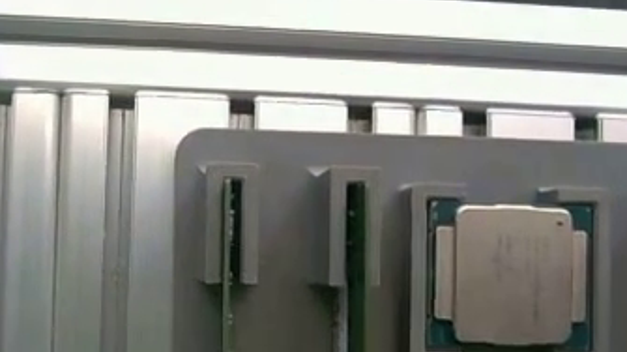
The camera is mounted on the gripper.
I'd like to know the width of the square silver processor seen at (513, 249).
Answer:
around 4 cm
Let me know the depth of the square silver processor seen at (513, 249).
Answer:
around 23 cm
